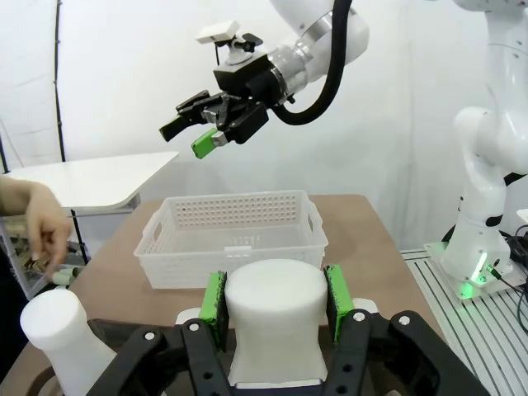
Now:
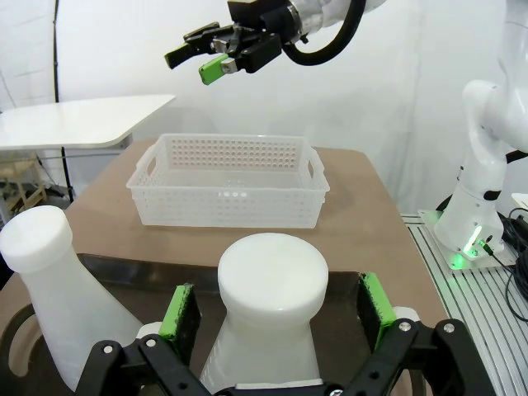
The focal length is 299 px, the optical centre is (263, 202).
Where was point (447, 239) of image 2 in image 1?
[454, 270]
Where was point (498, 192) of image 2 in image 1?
[500, 216]
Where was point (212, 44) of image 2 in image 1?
[203, 115]
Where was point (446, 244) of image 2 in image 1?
[454, 275]
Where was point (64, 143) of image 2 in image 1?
[73, 206]
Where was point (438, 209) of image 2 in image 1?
[444, 240]
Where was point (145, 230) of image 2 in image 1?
[156, 293]
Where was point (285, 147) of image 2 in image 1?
[285, 201]
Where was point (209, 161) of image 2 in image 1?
[213, 221]
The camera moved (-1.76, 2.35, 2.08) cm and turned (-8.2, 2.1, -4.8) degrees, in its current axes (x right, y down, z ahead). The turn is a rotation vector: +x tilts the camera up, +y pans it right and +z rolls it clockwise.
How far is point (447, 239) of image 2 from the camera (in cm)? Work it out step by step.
Same point in image 1: (454, 270)
Lens distortion: too large to triangulate
Depth ≈ 66.5 cm
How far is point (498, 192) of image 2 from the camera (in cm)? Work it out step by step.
Same point in image 1: (500, 216)
Lens distortion: too large to triangulate
Depth ≈ 57.0 cm
